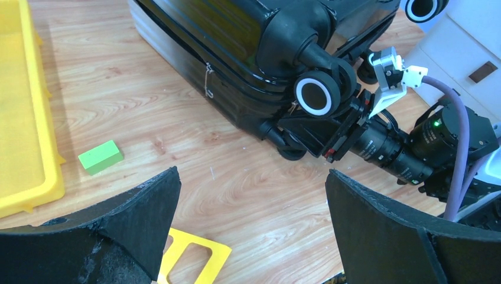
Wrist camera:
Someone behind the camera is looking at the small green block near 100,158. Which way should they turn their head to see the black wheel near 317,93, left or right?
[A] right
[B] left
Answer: A
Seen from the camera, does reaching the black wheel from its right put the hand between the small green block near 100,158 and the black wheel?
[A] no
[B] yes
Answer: A
